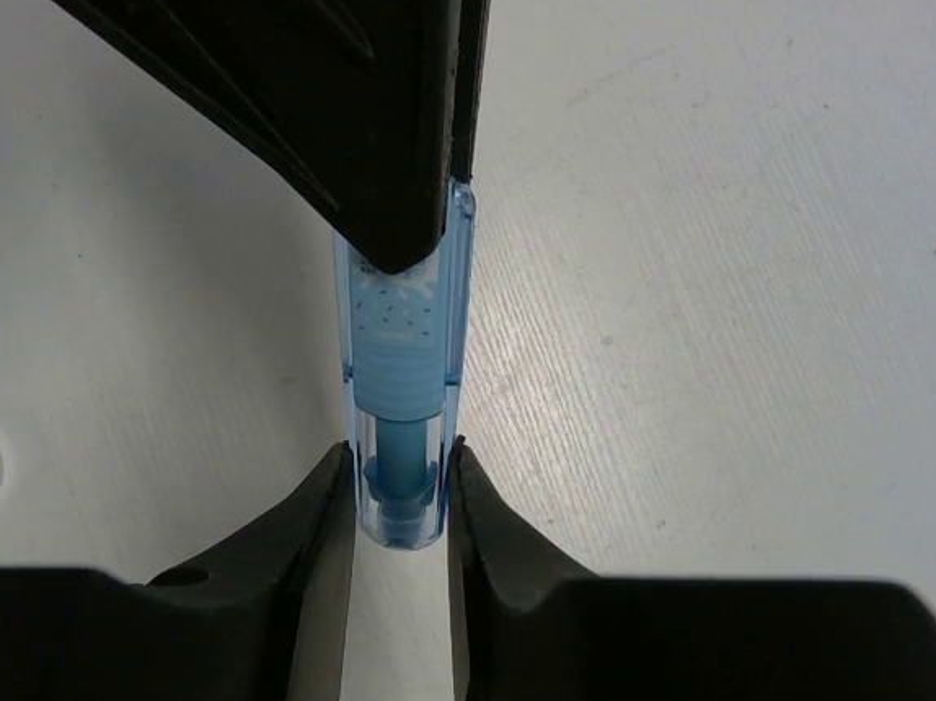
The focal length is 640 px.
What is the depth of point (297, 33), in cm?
8.4
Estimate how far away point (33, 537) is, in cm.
28.7
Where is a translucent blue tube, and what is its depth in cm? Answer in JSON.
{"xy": [403, 323], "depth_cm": 12.2}
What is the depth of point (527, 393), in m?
0.30
